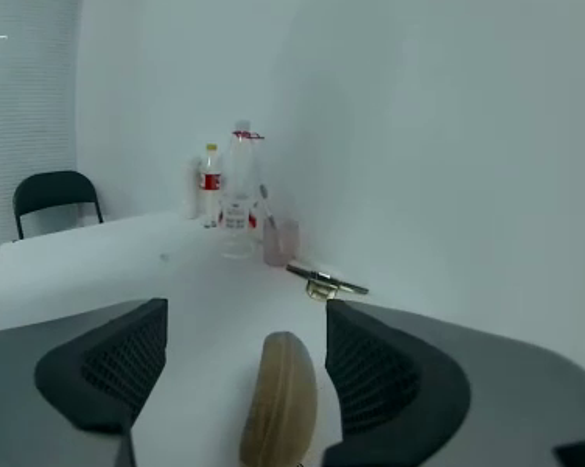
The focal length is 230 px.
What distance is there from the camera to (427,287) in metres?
0.42

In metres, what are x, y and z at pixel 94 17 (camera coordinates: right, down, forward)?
(-0.980, -1.072, 0.604)

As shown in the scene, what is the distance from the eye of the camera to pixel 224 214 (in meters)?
0.49

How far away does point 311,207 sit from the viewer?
1.616 feet

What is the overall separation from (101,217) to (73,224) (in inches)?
9.14

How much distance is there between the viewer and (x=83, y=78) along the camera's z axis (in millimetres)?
753

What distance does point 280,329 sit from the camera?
0.39 metres

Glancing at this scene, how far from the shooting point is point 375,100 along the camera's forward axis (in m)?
0.36

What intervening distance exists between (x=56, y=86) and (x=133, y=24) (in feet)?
2.07

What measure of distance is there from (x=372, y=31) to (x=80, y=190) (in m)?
1.47

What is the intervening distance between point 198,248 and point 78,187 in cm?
103.4

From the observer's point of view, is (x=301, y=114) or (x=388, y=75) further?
(x=301, y=114)

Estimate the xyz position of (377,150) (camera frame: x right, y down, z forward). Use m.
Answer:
(0.151, -0.138, 0.388)

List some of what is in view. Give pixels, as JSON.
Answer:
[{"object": "case", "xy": [277, 403]}]

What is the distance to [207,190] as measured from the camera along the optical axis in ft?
2.00

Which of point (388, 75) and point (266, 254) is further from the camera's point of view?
point (266, 254)

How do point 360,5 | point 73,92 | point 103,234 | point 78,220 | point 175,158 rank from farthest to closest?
point 78,220
point 73,92
point 175,158
point 103,234
point 360,5

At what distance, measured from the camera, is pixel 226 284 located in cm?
46.3
